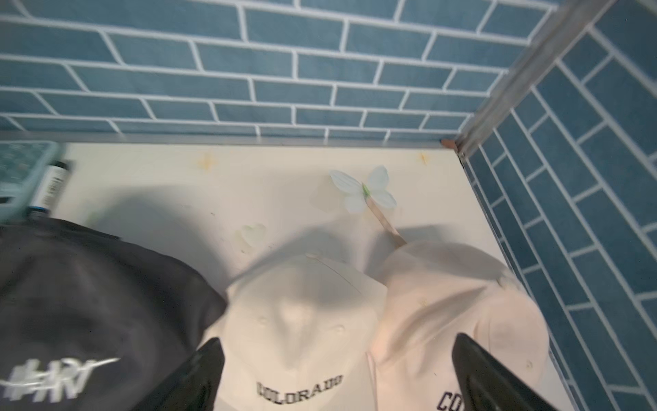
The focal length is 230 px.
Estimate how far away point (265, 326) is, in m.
0.20
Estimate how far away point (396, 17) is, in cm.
29.2
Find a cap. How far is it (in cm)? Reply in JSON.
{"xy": [295, 330], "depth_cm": 19.8}
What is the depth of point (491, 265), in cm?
25.8
